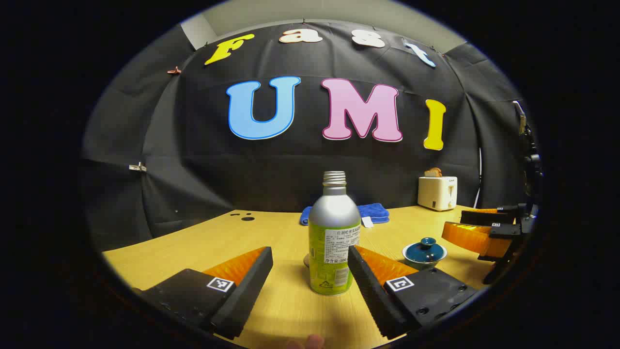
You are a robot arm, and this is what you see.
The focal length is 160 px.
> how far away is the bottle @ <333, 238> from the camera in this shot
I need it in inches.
6.4 inches.
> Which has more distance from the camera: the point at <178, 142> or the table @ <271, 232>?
The point at <178, 142>.
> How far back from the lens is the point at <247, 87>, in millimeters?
539 millimeters.
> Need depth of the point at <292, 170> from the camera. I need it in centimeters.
61.0 centimeters.
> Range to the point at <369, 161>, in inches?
24.7 inches.
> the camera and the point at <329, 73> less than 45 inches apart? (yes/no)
Yes.
